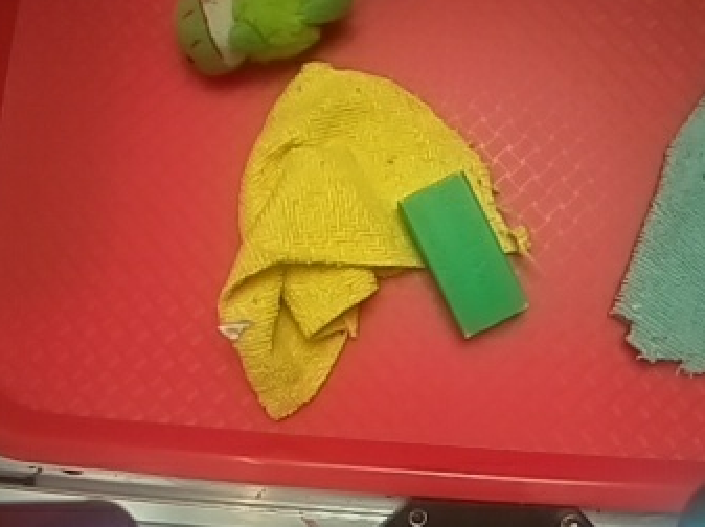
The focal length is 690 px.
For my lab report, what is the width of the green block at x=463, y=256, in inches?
approximately 1.1 inches
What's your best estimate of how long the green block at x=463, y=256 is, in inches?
approximately 2.4 inches
